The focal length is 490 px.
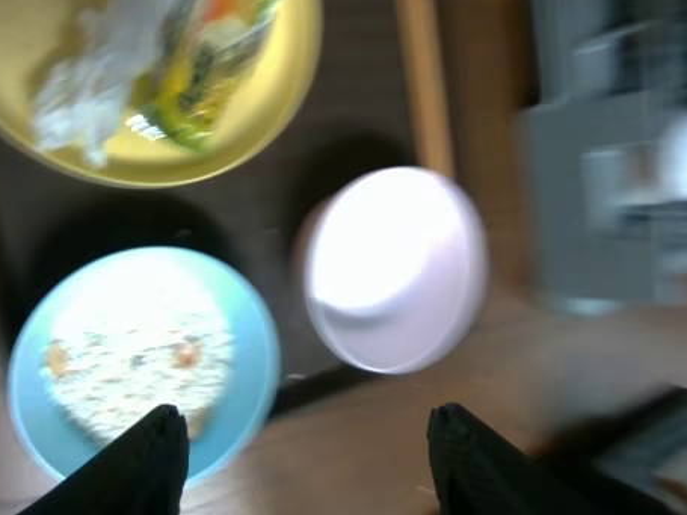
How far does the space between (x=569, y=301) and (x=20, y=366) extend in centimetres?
37.7

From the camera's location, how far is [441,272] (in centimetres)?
32.6

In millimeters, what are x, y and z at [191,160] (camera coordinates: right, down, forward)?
(-82, -52, 257)

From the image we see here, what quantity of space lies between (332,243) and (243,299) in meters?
0.077

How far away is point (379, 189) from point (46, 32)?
0.188 meters

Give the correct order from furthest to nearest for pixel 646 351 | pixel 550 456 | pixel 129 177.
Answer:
pixel 646 351
pixel 550 456
pixel 129 177

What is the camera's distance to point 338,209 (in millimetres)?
261

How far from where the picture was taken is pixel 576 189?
369mm

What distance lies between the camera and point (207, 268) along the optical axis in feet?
0.788

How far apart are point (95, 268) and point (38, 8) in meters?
0.126

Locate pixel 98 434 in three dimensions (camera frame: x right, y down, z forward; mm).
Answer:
(-125, 90, 239)

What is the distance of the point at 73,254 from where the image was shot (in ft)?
0.783

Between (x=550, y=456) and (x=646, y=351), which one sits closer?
(x=550, y=456)

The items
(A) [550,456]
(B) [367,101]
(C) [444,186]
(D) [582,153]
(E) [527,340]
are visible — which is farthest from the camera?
(A) [550,456]

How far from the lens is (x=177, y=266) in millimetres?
242

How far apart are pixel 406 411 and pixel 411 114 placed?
0.690ft

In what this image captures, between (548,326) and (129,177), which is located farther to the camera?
(548,326)

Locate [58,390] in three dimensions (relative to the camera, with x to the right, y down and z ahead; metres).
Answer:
(-0.141, 0.066, 0.231)

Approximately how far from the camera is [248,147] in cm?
26.4

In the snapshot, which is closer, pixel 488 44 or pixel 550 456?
pixel 488 44

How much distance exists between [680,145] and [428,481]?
287 mm

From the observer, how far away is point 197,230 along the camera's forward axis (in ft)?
0.884

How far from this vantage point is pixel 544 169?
38.5cm
